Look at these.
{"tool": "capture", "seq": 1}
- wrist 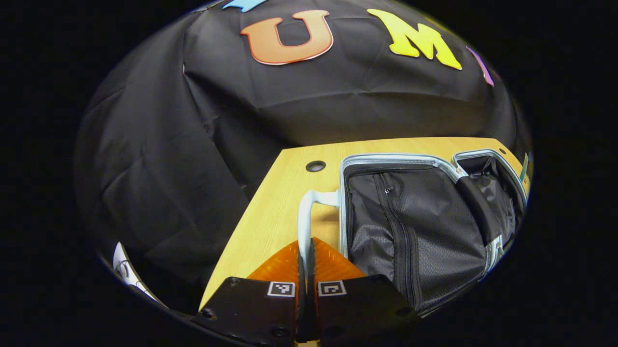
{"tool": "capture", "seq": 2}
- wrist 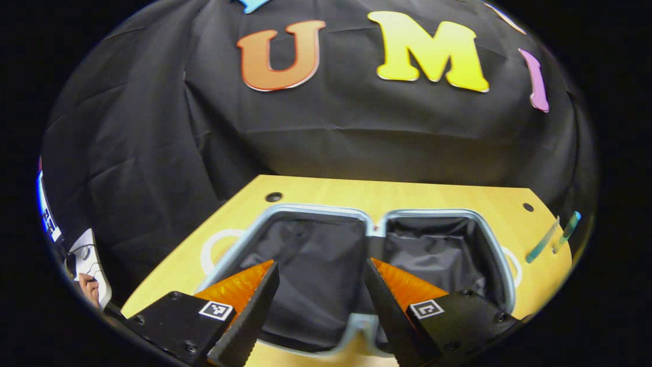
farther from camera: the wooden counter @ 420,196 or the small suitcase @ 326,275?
The wooden counter.

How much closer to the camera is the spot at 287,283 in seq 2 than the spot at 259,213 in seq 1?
4 cm.

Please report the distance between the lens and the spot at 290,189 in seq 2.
54 cm.

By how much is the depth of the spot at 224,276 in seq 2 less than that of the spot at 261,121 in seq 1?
25 cm.

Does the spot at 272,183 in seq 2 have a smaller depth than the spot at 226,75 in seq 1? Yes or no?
No.

